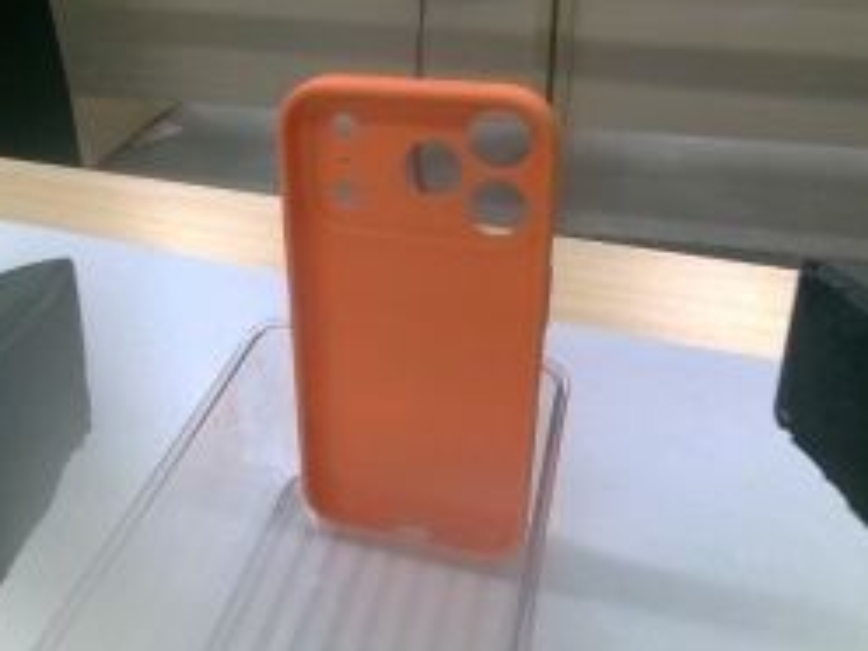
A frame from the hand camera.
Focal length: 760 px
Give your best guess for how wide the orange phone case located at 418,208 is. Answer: approx. 7.5 cm
